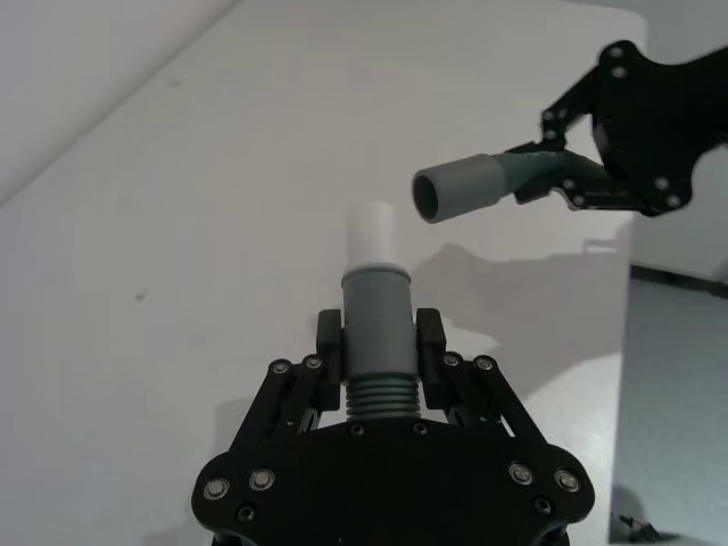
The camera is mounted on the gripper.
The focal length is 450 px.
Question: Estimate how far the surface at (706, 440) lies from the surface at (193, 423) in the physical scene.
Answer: Just about 102.2 centimeters.

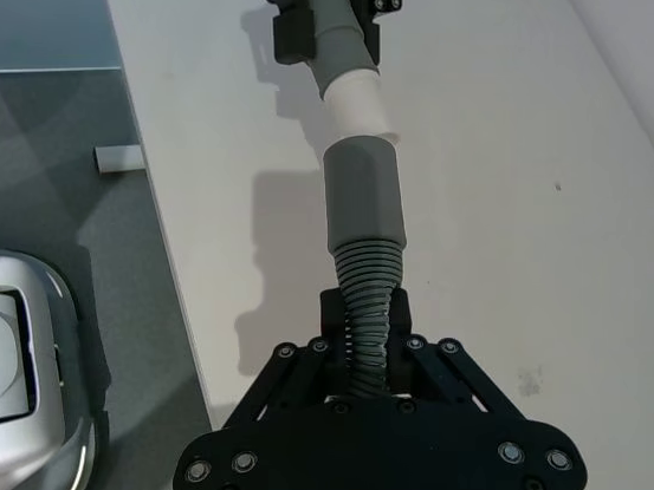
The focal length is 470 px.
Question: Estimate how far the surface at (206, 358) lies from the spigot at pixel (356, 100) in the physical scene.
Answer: Just about 18.4 centimeters.

